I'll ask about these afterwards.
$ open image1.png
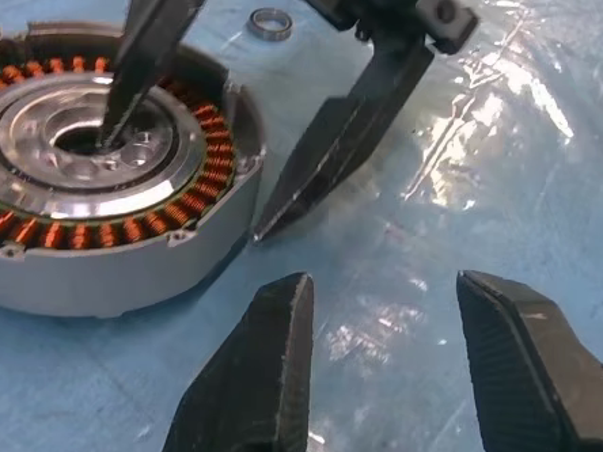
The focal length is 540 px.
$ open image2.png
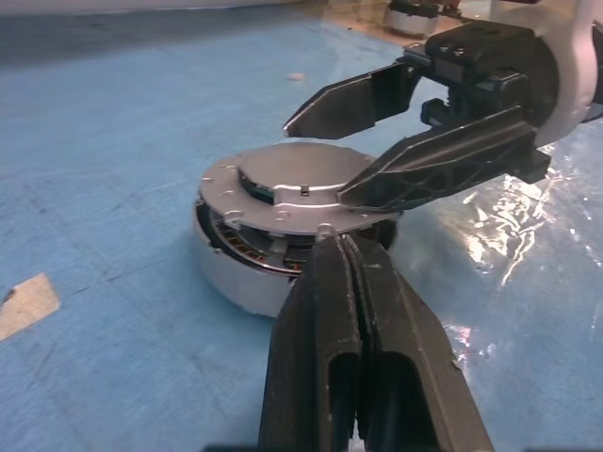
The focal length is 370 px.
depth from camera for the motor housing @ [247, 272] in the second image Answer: 13.8 cm.
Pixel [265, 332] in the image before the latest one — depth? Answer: 8.1 cm, roughly.
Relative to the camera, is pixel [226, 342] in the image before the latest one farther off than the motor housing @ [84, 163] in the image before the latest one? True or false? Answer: False.
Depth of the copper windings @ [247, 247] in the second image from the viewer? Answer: That's 14.2 cm.
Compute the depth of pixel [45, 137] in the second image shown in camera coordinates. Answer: 25.3 cm or so.
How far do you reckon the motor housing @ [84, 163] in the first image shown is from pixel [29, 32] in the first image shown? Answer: It comes to 5.0 cm.
